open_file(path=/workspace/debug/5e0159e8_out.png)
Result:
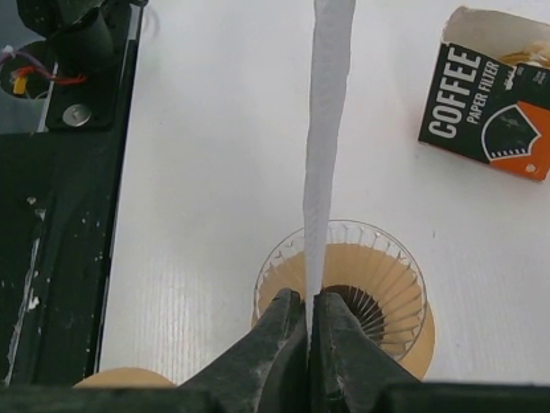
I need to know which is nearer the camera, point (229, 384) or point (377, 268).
point (229, 384)
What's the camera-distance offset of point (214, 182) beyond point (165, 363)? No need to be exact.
approximately 0.09 metres
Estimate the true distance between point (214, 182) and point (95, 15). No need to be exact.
approximately 0.21 metres
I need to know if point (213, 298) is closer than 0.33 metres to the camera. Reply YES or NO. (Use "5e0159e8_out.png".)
NO
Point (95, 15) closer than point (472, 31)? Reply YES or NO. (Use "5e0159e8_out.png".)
NO
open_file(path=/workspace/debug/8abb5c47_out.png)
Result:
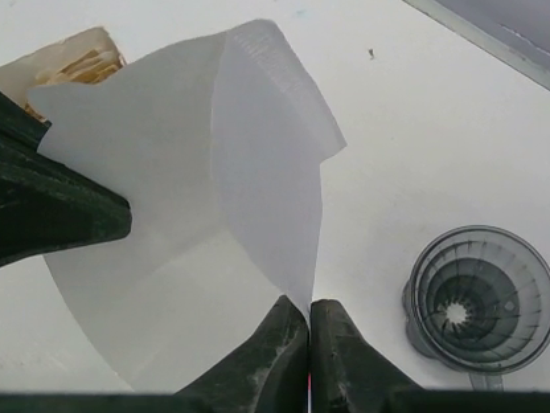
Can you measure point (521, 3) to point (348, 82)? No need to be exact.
approximately 0.18 metres
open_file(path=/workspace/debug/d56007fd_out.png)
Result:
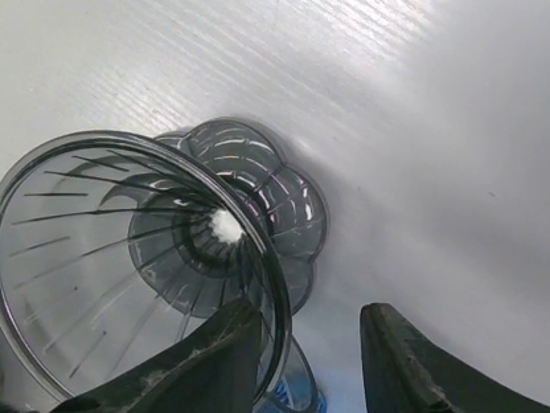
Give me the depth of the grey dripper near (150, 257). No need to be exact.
approximately 0.21 metres
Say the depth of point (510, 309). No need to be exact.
approximately 0.21 metres
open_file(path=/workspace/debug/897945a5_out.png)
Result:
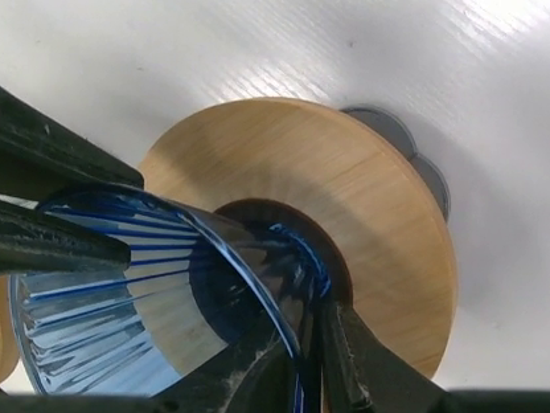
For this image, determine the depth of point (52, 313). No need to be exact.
approximately 0.15 metres
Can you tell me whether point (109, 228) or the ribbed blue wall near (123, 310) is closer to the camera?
point (109, 228)
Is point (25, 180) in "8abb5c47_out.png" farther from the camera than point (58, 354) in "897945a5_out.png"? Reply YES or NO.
NO
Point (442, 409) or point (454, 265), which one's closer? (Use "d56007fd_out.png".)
point (442, 409)
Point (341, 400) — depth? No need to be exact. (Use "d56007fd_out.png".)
approximately 0.25 metres
